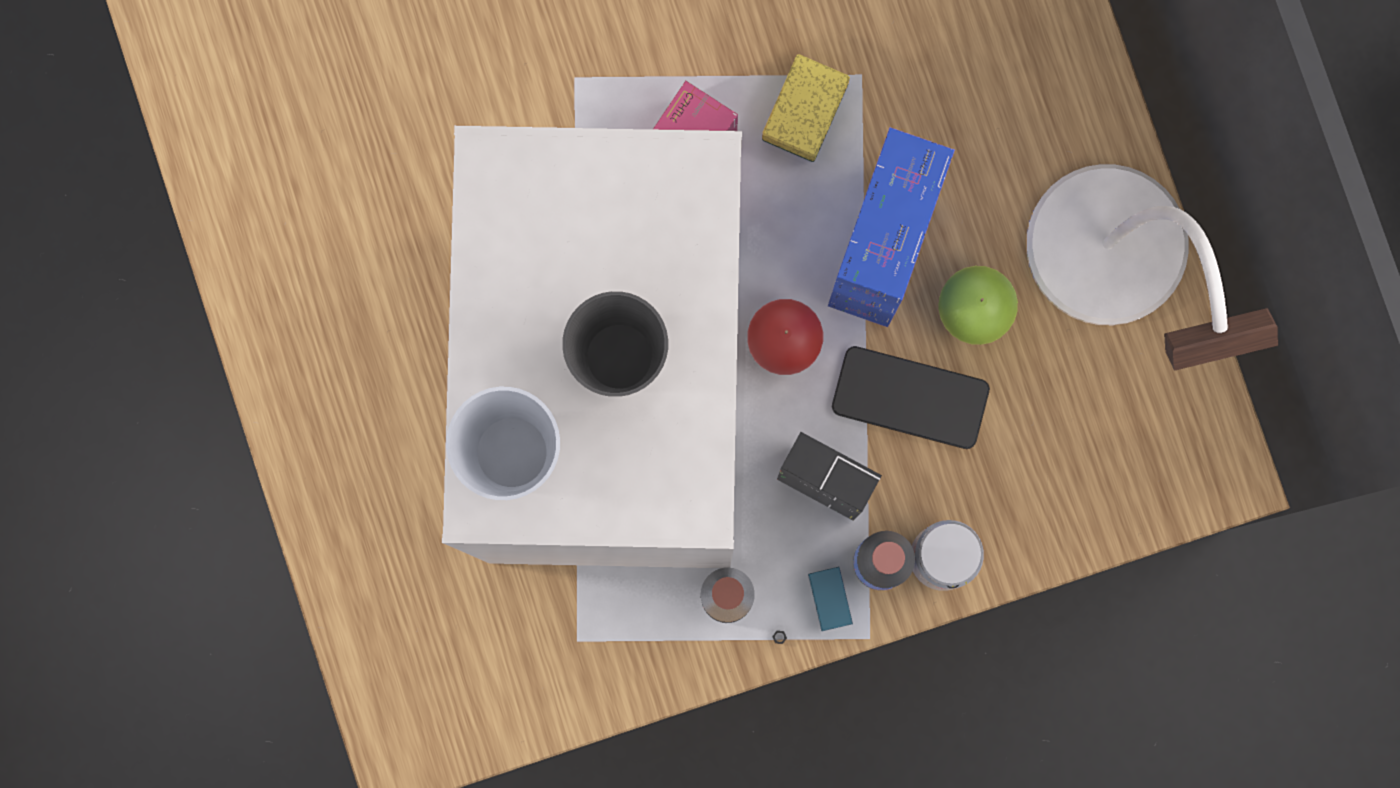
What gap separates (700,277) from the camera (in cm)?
229.7

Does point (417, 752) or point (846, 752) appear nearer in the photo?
point (417, 752)

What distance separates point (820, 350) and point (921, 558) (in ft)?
0.763

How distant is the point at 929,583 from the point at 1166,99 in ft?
2.067

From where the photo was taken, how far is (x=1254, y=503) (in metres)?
2.761

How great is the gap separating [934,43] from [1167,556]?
3.200 ft

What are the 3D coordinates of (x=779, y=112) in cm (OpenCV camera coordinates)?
(7.9, -27.8, 276.4)

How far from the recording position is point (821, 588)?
2730 millimetres

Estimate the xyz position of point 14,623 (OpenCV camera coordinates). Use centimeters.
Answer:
(-86.4, 28.9, 352.3)

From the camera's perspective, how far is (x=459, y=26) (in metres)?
2.810

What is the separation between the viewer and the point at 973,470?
2765mm

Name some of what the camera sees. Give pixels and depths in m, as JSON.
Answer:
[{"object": "sponge", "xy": [805, 108], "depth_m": 2.765}, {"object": "block", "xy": [830, 599], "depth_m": 2.729}]

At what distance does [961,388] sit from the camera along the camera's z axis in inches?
108.80

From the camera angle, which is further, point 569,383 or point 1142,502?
point 1142,502

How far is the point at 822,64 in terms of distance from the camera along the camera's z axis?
277.1cm

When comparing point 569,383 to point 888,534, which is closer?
point 569,383

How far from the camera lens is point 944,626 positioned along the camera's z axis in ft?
11.541

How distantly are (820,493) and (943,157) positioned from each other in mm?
337
